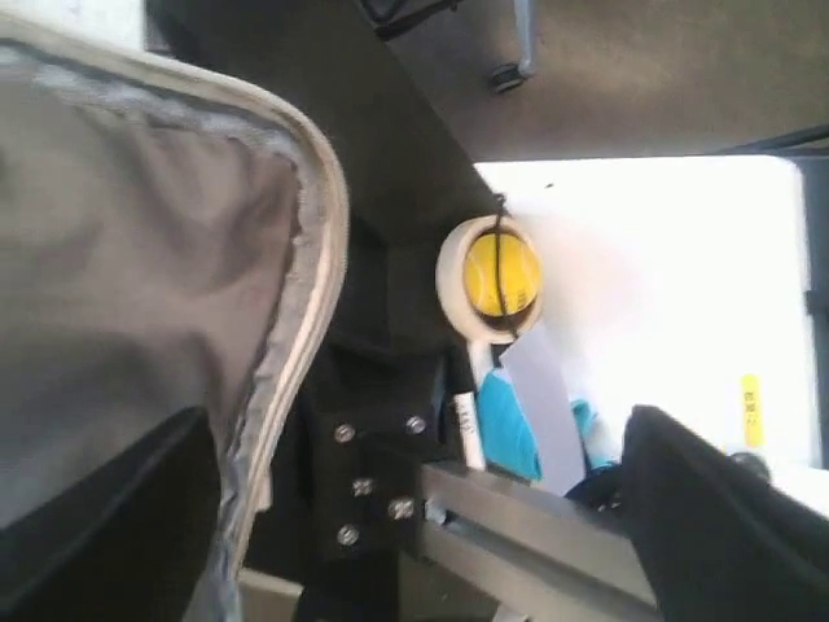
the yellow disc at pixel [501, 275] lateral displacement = Right: 6.3 cm
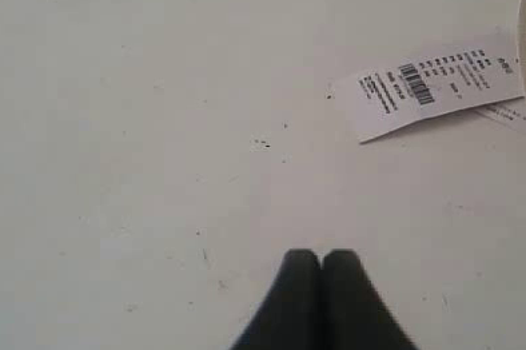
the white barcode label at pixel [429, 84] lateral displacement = Right: 6.1 cm
